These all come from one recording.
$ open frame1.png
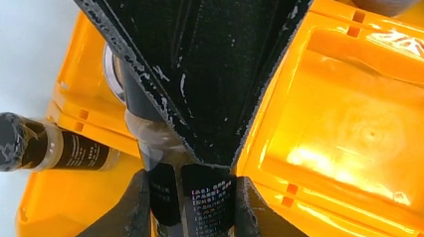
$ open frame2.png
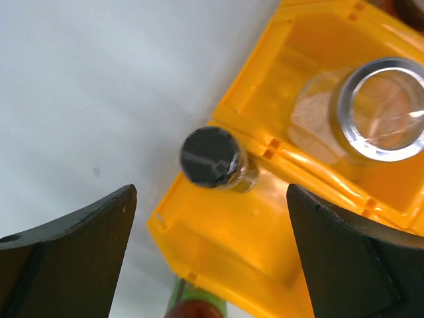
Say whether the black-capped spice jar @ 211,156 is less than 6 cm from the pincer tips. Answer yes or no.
yes
